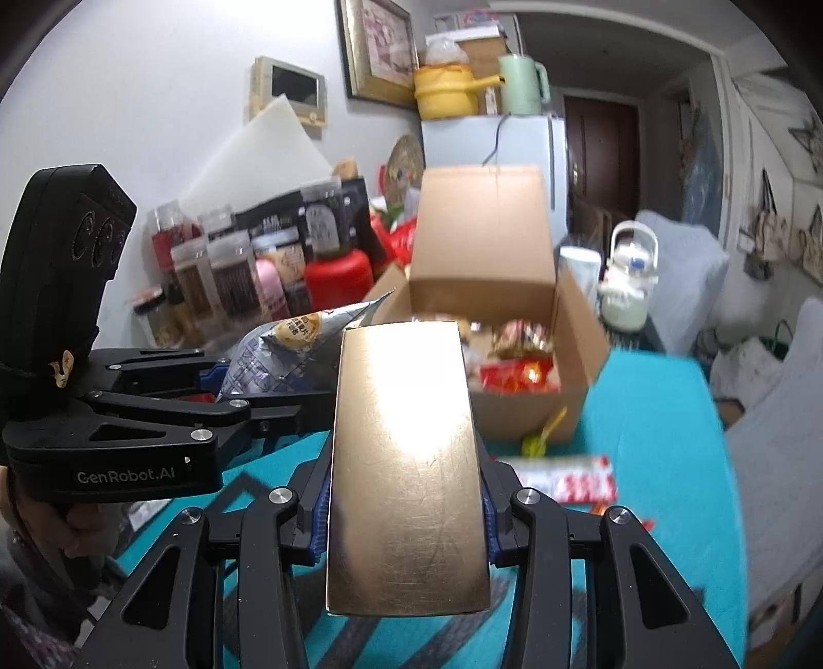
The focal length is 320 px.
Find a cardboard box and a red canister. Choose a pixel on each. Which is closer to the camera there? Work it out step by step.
Cardboard box: at (481, 263), depth ≈ 47.3 cm
Red canister: at (338, 282), depth ≈ 42.5 cm
Depths: 42.5 < 47.3
Answer: red canister
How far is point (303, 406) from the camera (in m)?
0.123
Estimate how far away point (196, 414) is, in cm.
8.5
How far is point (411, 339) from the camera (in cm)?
11.6
